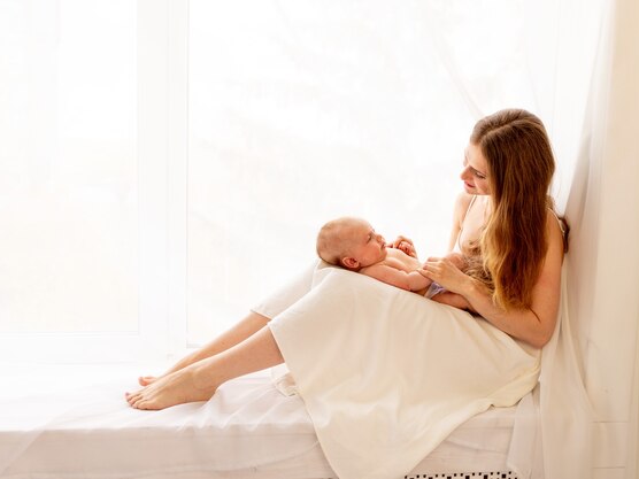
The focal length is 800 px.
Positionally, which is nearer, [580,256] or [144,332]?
[580,256]

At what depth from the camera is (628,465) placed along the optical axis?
1969 millimetres

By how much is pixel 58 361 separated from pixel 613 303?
1.78 meters

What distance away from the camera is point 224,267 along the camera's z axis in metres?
2.66

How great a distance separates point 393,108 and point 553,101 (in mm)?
525

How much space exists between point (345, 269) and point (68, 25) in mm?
1215

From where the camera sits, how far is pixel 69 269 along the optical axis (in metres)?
2.67

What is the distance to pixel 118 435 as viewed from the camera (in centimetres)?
188

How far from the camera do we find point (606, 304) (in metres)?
1.98

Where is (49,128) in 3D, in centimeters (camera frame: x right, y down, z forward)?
(-87, -36, 258)

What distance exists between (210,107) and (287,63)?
11.3 inches

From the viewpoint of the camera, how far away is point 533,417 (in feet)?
6.43

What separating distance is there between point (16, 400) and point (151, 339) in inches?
26.2

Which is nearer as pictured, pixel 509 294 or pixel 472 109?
pixel 509 294

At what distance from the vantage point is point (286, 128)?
2592mm

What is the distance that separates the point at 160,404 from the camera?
202 centimetres

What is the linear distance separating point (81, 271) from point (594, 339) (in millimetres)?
1644

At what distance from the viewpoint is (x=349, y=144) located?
2.62 metres

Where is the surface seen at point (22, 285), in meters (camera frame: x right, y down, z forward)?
(-0.99, 0.15, 2.66)

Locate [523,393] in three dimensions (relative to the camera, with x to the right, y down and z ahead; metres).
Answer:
(0.53, 0.40, 2.05)

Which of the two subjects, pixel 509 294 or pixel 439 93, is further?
pixel 439 93
